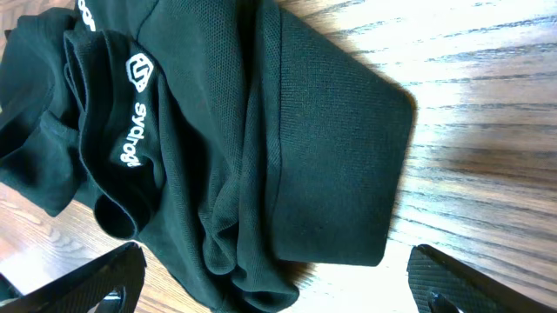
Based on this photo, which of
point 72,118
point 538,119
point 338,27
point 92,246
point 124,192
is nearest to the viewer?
point 538,119

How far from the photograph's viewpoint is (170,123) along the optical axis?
0.147m

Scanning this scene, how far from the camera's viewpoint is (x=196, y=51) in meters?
0.116

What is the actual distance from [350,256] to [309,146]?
5.8cm

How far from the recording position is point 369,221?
0.416 ft

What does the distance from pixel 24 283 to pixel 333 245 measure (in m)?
0.762

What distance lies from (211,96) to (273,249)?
0.253ft

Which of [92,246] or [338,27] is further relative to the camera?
[92,246]

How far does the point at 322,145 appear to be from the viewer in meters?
0.117

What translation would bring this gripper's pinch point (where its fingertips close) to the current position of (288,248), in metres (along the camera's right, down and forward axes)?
(0.006, 0.010, 0.041)

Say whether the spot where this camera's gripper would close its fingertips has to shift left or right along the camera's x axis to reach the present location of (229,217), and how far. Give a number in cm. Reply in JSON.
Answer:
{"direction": "left", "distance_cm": 2.2}

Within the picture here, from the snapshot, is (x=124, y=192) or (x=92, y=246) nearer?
(x=124, y=192)

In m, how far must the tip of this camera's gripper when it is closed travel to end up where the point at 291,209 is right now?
0.037

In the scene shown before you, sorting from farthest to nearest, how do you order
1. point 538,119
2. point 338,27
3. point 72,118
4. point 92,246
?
point 92,246, point 72,118, point 338,27, point 538,119

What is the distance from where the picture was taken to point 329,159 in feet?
0.388

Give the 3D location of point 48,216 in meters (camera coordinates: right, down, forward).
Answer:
(-0.333, 0.089, 0.409)

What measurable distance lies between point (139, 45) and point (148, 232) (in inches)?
4.50

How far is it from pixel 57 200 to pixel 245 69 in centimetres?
22.4

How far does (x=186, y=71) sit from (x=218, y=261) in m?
0.098

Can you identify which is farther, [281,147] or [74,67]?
[74,67]

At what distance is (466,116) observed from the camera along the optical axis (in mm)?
111

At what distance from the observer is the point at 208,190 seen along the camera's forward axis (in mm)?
150

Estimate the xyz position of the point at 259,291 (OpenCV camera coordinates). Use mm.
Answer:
(-9, 73, 150)

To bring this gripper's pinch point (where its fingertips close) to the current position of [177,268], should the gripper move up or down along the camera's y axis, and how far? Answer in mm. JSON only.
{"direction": "down", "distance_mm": 38}

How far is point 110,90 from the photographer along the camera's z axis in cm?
14.3

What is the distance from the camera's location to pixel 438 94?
0.114 meters

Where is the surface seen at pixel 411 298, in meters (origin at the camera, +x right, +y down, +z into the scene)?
(0.069, 0.073, 0.142)
